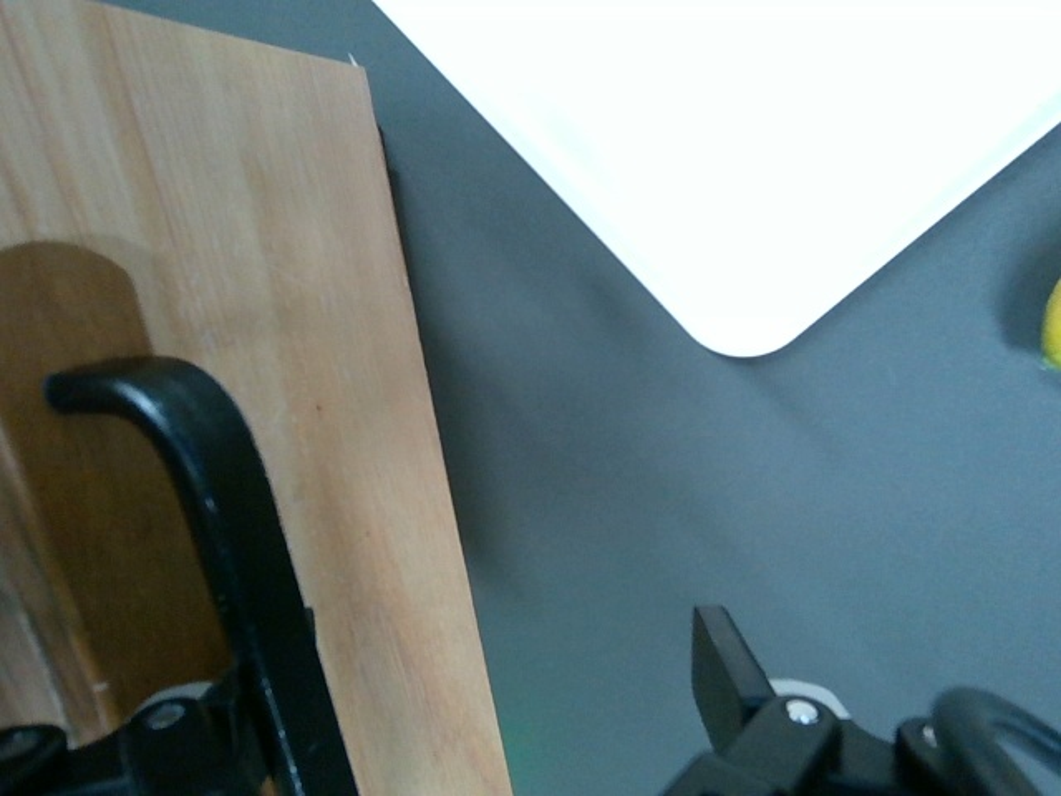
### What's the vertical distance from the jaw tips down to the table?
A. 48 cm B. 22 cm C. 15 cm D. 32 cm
B.

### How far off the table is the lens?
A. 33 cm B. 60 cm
A.

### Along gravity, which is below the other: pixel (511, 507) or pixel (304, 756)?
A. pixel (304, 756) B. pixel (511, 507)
B.

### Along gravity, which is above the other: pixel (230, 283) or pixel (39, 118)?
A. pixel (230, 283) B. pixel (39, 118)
B.

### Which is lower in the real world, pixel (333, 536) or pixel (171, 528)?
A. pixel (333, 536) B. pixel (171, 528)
A.

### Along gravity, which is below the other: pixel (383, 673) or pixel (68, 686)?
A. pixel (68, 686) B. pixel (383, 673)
B.

